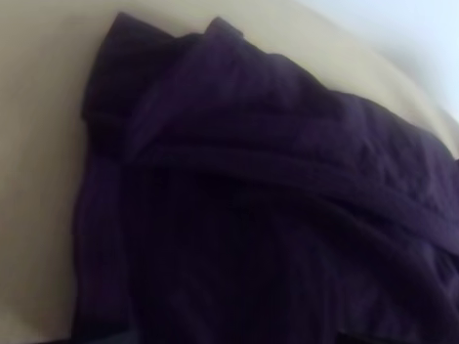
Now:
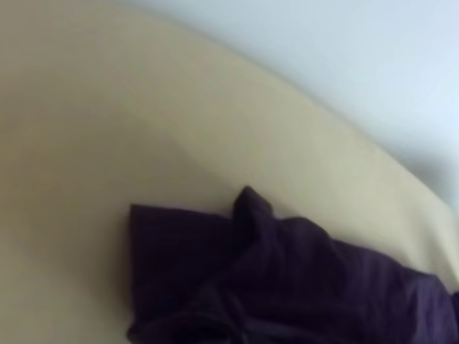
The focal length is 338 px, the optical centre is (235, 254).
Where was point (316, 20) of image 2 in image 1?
out of view
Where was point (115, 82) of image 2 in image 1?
out of view
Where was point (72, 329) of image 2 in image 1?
[11, 138]
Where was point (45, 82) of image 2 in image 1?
out of view
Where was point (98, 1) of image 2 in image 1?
out of view
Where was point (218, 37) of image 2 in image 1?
out of view
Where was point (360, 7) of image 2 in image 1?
out of view
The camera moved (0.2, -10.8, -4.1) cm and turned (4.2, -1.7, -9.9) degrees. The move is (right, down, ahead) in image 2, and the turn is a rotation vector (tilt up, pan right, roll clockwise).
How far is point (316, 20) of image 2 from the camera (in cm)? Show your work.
Match in image 1: out of view, so can't triangulate
Estimated depth ≈ 36.7 cm
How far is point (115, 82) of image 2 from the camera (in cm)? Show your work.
Match in image 1: out of view, so can't triangulate
Estimated depth ≈ 23.7 cm
